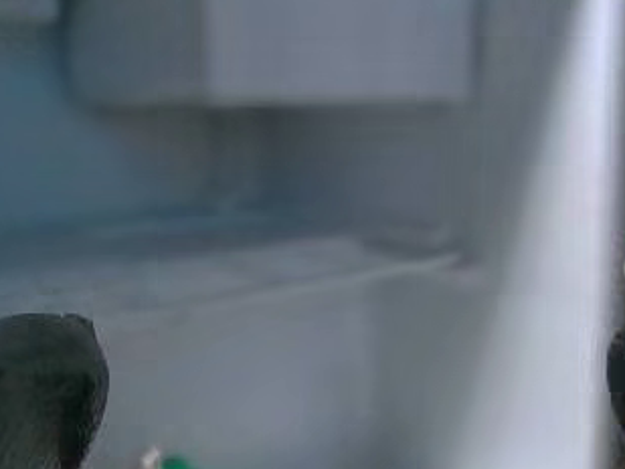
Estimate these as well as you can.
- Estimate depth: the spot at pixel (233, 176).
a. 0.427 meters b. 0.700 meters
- b. 0.700 meters
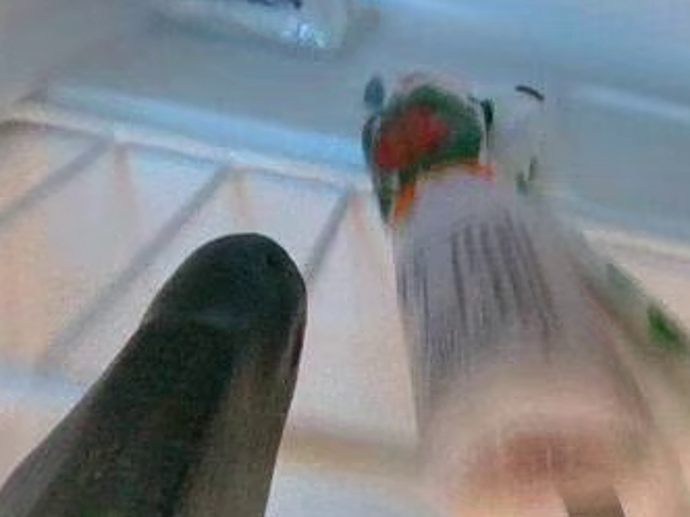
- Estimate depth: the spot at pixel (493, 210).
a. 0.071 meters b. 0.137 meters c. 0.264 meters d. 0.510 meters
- b. 0.137 meters
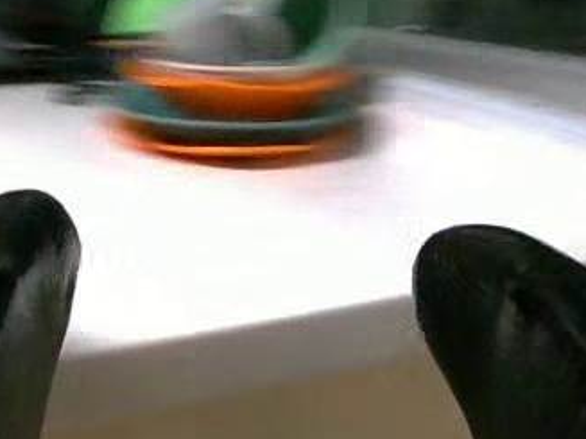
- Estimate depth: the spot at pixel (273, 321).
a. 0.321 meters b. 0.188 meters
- a. 0.321 meters
